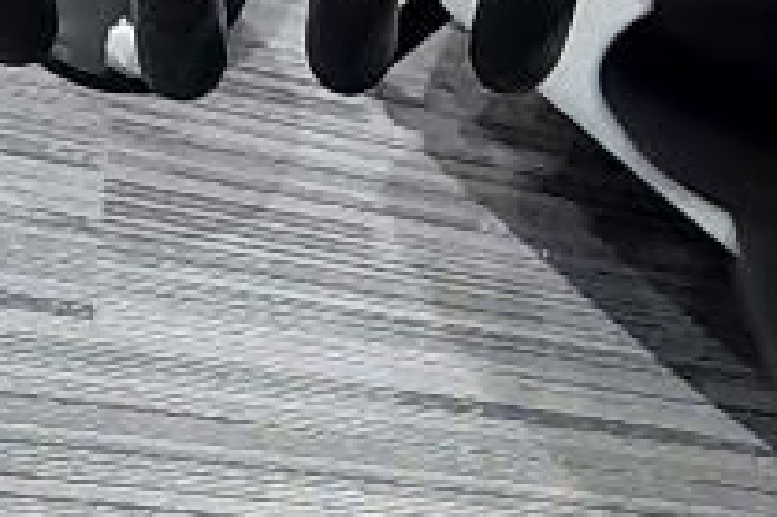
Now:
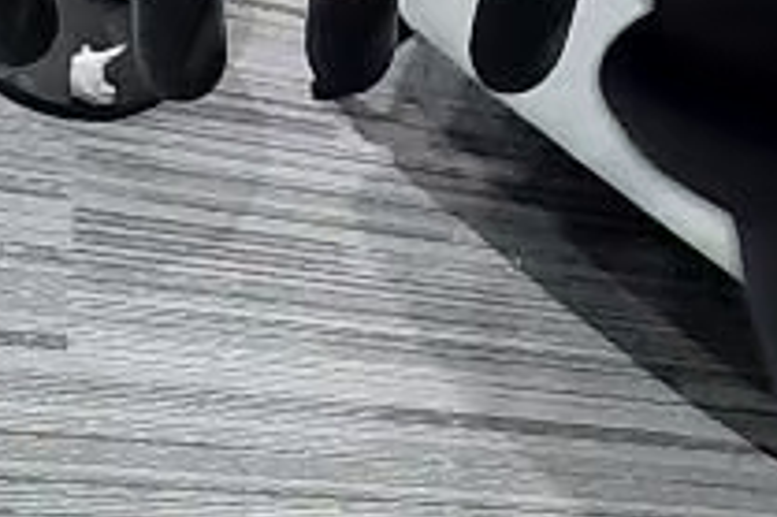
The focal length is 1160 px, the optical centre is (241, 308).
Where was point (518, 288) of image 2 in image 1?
[543, 279]
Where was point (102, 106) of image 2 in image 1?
[134, 79]
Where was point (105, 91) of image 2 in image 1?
[136, 65]
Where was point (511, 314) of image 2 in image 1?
[535, 305]
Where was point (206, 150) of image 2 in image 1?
[237, 128]
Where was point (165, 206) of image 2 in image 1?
[195, 181]
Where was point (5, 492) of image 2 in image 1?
[27, 456]
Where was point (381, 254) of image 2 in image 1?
[408, 240]
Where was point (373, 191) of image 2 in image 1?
[402, 176]
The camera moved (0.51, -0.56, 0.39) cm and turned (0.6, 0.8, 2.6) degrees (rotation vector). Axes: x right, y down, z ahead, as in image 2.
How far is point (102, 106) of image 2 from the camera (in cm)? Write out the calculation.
Match in image 1: (134, 79)
Lens distortion: small
Without the rotation = (134, 79) rotated by (-0.6, -0.8, -2.6) degrees = (108, 97)
Shift in y = 97 − 106 = -9 px, too small to triangulate
Depth by eye ≈ 66.7 cm
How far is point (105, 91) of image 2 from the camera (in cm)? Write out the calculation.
Match in image 1: (136, 65)
Lens distortion: small
Without the rotation = (136, 65) rotated by (-0.6, -0.8, -2.6) degrees = (109, 83)
Shift in y = 83 − 91 = -8 px, too small to triangulate
Depth by eye ≈ 66.3 cm
